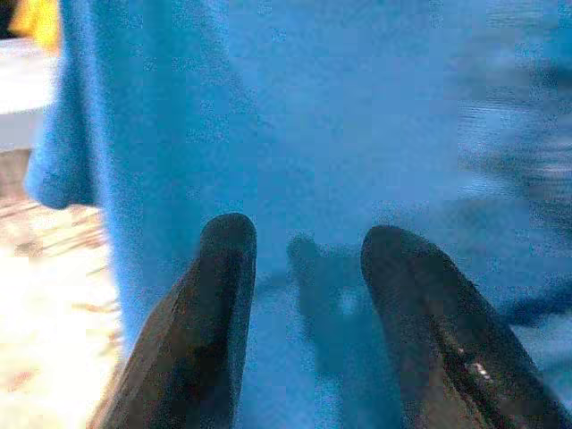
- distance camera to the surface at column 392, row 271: 77 mm.
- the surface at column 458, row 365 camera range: 57 mm.
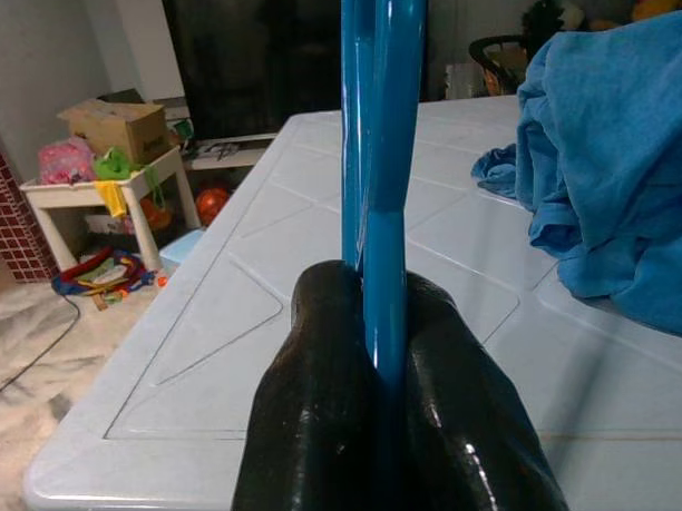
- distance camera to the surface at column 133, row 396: 220 mm.
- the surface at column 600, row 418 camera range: 190 mm.
